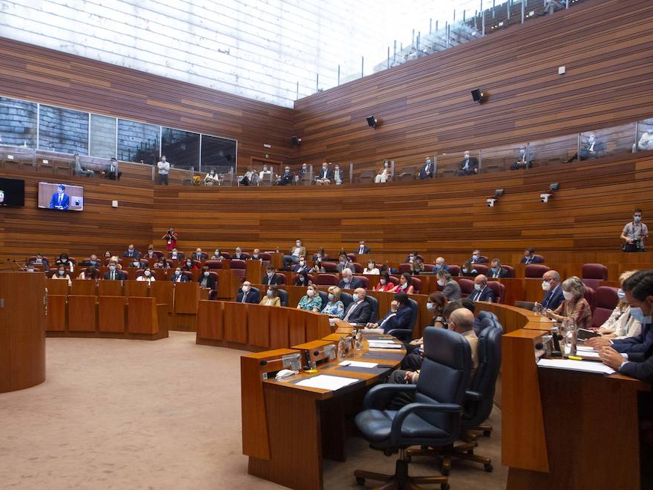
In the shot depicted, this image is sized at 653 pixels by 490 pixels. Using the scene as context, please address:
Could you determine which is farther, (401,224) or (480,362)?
(401,224)

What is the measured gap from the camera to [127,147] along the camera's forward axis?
1551 cm

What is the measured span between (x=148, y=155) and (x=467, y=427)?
1460 centimetres

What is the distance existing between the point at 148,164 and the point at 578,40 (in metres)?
11.6

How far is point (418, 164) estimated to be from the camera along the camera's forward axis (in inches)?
497

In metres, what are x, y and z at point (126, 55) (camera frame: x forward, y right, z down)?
(15.96, -5.92, -5.61)

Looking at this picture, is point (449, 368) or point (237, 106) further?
point (237, 106)

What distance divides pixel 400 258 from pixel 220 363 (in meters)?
6.30

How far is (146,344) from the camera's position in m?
8.53

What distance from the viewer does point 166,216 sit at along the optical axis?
1520 cm

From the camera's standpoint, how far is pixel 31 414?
4.67 metres

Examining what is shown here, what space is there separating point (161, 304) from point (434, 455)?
22.6 ft

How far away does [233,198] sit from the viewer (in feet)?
48.7

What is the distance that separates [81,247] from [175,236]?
7.78 ft

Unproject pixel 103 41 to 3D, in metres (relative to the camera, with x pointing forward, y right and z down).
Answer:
(15.58, -6.44, -5.88)

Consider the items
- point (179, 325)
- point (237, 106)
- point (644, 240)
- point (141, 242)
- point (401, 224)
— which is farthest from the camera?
point (237, 106)

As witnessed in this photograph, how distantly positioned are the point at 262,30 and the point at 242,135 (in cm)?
388

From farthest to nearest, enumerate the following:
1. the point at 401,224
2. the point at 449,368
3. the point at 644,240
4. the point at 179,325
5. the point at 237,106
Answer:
1. the point at 237,106
2. the point at 401,224
3. the point at 179,325
4. the point at 644,240
5. the point at 449,368

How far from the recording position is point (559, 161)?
9768mm

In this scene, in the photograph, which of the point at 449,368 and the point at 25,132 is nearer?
the point at 449,368

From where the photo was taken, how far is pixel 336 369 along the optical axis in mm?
3583

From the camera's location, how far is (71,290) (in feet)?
30.8

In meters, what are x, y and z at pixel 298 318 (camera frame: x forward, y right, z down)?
(6.74, -0.35, 0.95)
